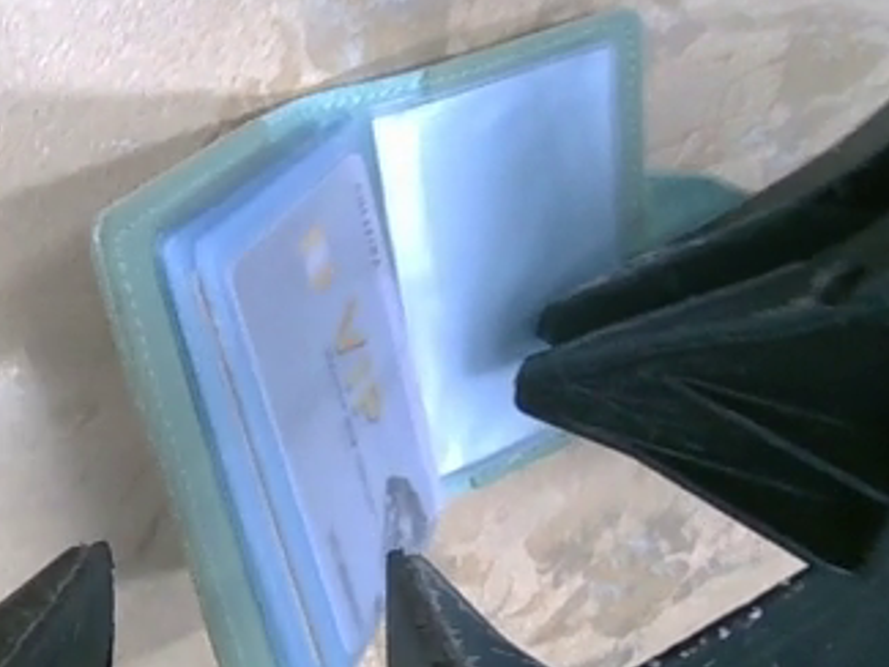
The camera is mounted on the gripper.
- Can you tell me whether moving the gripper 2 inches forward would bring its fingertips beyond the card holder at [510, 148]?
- No.
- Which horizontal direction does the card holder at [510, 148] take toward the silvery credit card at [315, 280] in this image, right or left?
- Left.
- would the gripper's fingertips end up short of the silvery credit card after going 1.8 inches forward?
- Yes.
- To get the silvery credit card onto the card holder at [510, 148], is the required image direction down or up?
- Up.
